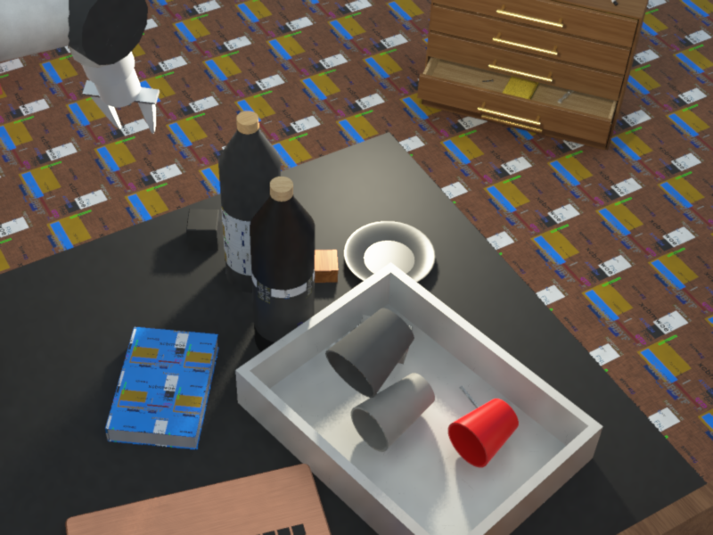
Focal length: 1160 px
Check whether the distance from the camera to the plate at (389, 248) is below 3 m.
Yes.
Check whether the distance from the camera to the cup at (483, 432) is below 3 m.
Yes.
Check whether the distance from the camera to point (336, 373) is below 1 m.
No.
Check whether the distance from the camera to point (84, 226) is below 1 m.
No.
Check whether the distance from the camera to point (175, 194) is below 6.6 m.
Yes.
Check whether the distance from the camera to the book at (163, 389) is below 0.9 m.
No.
what depth is point (611, 331) at
2.75 m.
